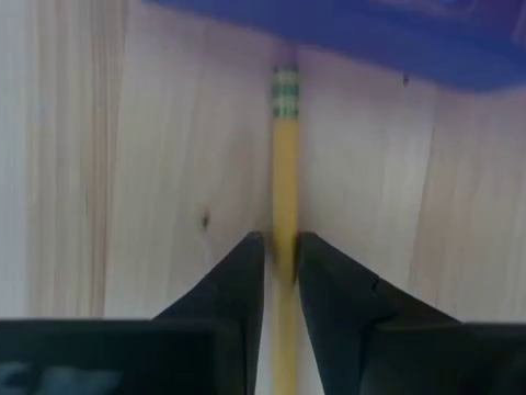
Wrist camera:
1. Measure the gap from the fingertips to the yellow pencil seen at [284, 175]. Report lengths in cm. Leave out the unit.
3
